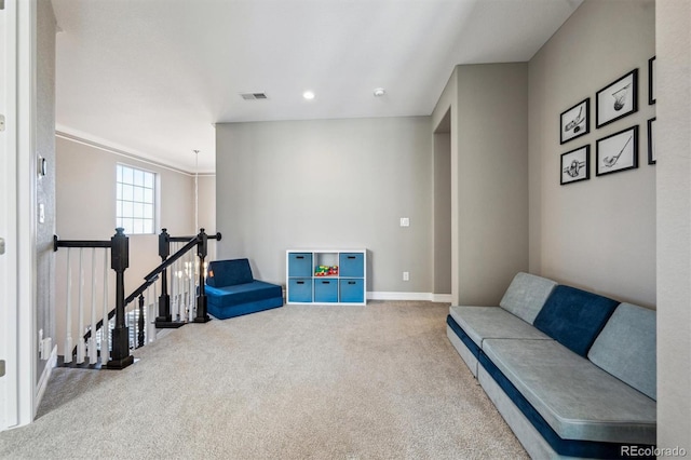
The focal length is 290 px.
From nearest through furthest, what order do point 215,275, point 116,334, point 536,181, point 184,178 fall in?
point 116,334
point 536,181
point 215,275
point 184,178

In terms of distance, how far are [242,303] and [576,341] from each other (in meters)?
3.19

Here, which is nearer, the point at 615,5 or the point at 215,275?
the point at 615,5

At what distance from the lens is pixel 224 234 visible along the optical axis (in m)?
4.43

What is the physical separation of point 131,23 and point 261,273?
10.3 feet

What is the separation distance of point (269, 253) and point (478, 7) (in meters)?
3.68

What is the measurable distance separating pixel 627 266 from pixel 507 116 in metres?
1.70

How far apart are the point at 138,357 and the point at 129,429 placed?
99cm

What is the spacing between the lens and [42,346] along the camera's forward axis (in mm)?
1801

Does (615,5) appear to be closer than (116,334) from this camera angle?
Yes

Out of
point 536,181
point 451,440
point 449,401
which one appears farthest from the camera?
point 536,181

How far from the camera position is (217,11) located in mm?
2111

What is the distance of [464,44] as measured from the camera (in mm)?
2514

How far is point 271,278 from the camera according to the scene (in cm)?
436

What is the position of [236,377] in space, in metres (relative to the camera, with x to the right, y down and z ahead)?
(-0.77, 1.04, 2.04)

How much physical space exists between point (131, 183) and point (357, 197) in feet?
16.5

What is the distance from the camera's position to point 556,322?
1.90 meters

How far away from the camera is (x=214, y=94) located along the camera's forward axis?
136 inches

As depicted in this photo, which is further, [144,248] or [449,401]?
[144,248]

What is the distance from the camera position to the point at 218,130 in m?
4.44

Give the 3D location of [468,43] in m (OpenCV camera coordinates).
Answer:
(1.06, -1.62, 2.50)

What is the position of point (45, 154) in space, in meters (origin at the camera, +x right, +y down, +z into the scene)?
(-1.99, -0.50, 1.91)

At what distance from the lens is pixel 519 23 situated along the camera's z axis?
2271mm
